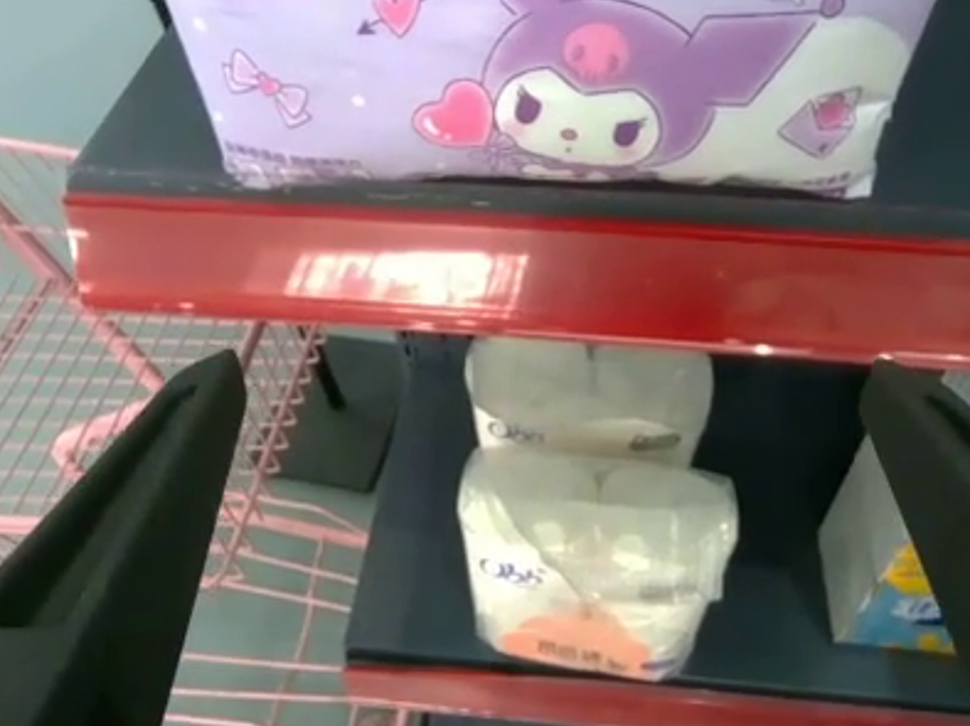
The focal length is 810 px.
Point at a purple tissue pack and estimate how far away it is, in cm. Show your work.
Location: (550, 62)
Endpoints: (198, 81), (899, 81)
Size in pixels = 899 - 198 = 701 px
Actual size: about 18.5 cm
Depth = focal length * actual size / size in pixels = 810 * 18.5 / 701 = 21.4 cm
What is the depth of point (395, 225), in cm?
24.8
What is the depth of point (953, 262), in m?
0.236
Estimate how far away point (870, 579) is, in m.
0.530
